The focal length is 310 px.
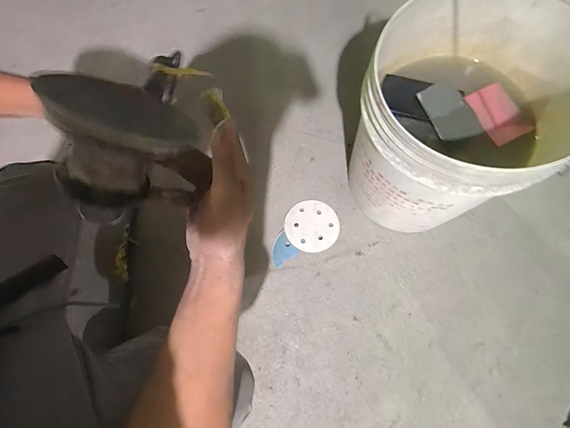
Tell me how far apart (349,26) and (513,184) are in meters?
0.671

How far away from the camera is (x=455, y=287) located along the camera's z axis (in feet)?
2.132

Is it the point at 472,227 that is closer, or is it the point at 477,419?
the point at 477,419

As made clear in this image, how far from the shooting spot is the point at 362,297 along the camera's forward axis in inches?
25.66

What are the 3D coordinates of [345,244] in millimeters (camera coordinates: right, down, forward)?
(132, 65, 681)

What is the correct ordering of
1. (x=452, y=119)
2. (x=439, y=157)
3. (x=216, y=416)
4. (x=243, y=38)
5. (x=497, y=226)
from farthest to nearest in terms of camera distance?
(x=243, y=38) → (x=497, y=226) → (x=452, y=119) → (x=439, y=157) → (x=216, y=416)

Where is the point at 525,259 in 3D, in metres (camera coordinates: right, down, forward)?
(0.500, 0.096, 0.651)

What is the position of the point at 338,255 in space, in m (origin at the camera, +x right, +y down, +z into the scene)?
(0.116, 0.091, 0.677)

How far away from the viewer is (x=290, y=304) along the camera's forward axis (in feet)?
2.152

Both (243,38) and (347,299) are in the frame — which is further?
(243,38)

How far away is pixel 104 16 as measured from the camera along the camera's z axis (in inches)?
35.98

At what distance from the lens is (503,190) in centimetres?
39.5

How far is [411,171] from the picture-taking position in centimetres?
40.8

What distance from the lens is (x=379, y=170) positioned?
495mm

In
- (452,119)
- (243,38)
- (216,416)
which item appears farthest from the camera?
(243,38)

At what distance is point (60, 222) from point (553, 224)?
3.068 feet

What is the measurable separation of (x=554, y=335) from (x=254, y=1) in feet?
3.488

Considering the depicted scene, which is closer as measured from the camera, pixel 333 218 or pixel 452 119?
pixel 452 119

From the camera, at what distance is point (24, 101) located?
0.328 meters

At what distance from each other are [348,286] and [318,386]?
0.661ft

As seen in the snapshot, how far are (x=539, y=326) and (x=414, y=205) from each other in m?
0.386

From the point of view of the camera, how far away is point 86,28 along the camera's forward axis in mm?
926

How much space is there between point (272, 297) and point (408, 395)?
1.038 ft
